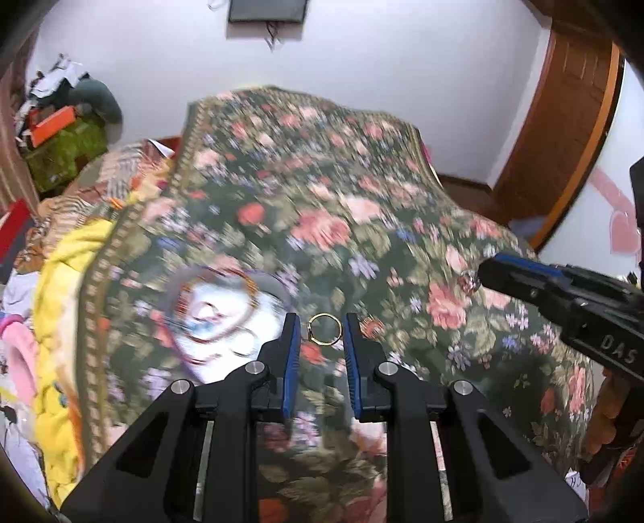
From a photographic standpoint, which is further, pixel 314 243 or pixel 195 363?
pixel 314 243

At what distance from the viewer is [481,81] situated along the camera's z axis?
1.168 meters

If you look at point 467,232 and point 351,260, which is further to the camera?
point 467,232

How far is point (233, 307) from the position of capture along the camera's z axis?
0.178 meters

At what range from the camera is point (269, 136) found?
0.564m

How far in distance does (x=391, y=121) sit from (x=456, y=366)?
0.795 m

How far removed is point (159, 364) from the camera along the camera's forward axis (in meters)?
0.150

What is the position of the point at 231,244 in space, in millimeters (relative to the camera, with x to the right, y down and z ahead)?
(-93, -15, 239)

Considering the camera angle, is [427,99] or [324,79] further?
[427,99]

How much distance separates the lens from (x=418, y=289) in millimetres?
246

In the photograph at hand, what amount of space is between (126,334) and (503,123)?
2460 millimetres

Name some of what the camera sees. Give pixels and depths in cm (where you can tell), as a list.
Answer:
- purple heart-shaped tin [264,318]: 17.5 cm
- thin gold ring [324,329]
- wooden door [564,132]
- floral bedspread [330,225]: 26.0 cm

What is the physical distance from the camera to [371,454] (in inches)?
5.27

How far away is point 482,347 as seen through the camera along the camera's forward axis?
20.2 cm

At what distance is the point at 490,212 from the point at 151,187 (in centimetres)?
224.4

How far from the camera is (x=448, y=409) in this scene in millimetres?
61

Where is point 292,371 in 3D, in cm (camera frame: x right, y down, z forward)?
(-1.1, 4.0, 8.2)

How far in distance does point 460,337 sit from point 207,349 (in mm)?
232
